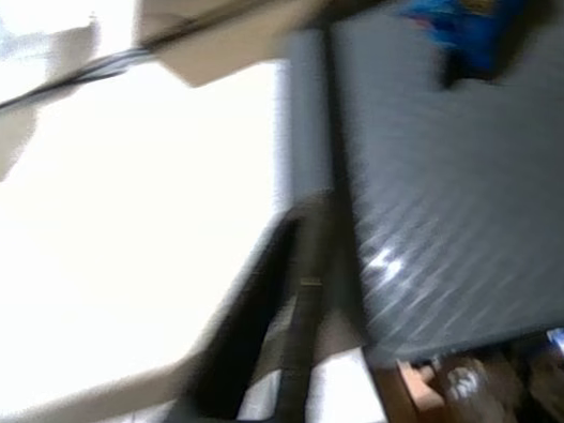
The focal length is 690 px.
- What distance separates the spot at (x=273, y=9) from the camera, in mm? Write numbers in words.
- five hundred sixty-six millimetres
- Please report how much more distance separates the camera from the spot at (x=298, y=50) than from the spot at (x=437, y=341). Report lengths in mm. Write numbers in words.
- one hundred fifty-one millimetres
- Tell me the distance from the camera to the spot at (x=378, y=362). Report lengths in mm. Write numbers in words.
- three hundred thirty-one millimetres
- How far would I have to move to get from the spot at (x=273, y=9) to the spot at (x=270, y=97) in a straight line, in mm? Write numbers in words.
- ninety-three millimetres
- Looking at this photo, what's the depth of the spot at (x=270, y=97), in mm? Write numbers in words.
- five hundred seventeen millimetres
